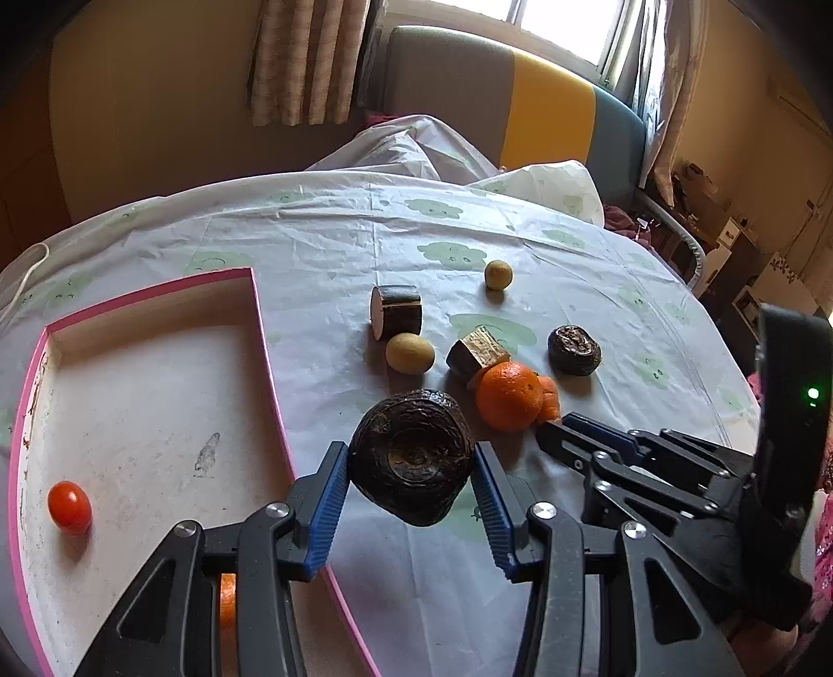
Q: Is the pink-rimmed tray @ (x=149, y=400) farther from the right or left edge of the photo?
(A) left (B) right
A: (B)
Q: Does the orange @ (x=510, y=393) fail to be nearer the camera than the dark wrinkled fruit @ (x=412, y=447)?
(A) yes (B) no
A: (A)
